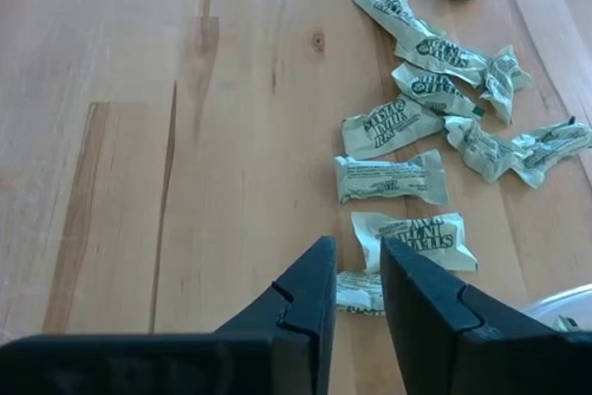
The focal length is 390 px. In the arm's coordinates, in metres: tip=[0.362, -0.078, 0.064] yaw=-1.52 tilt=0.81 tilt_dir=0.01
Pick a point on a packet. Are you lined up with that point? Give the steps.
Packet: at (415, 176)
Spot straight below the gripper: (347, 298)
Offset right in the image ≈ 0.035 m
Offset up in the image ≈ 0.059 m
Image right, in the arm's axes = (cos(yaw), sin(yaw)) = (cos(-1.52), sin(-1.52)) = (0.051, -0.999)
Image up, in the arm's axes = (-sin(yaw), cos(yaw)) = (0.999, 0.051)
Move = offset right × image right + offset up × image up = 0.035 × (0.051, -0.999) + 0.059 × (0.999, 0.051) = (0.061, -0.032) m
Goal = tip + move = (0.362, -0.078) + (0.061, -0.032) = (0.423, -0.110) m
Length of the move = √(0.061² + (-0.032)²) = 0.069 m
Lined up (within 0.02 m)? 0.069 ≥ 0.02, so no
